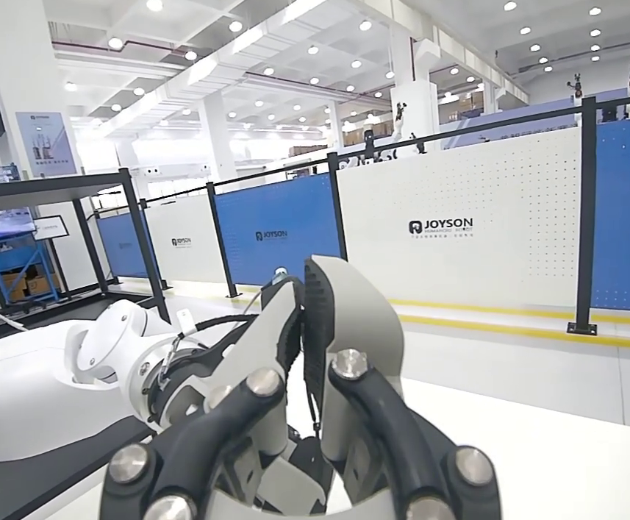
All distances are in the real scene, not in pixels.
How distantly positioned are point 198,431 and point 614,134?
1.973m

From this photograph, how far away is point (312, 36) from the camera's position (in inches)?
188.78

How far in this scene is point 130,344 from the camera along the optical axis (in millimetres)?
302

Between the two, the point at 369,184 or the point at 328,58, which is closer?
the point at 369,184

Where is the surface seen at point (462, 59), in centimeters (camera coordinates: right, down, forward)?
(231.6, -313.0, 556.8)

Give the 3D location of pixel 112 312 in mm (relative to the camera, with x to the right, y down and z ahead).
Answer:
(-192, 53, 333)

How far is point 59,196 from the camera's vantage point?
89.8 cm

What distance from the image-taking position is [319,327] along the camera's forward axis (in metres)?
0.110

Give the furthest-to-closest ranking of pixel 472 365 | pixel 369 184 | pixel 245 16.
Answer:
pixel 245 16
pixel 369 184
pixel 472 365

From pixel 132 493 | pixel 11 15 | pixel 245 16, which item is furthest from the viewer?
pixel 245 16

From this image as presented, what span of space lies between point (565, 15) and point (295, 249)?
5962 millimetres

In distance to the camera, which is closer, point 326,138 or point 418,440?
point 418,440

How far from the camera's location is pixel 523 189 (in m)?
1.688

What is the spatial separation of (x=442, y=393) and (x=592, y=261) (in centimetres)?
150.2

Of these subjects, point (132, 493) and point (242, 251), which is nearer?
point (132, 493)

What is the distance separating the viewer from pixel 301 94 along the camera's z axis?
20.269ft

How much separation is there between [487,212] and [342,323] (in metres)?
1.934

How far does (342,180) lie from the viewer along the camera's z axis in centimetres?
222.6

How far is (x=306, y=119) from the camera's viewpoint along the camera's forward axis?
6.511 metres

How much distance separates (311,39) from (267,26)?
2.530 feet

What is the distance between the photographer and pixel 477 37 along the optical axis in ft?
18.688

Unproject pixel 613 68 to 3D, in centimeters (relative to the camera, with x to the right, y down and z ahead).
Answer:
(516.8, -330.1, 588.7)

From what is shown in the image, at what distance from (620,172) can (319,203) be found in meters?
1.582
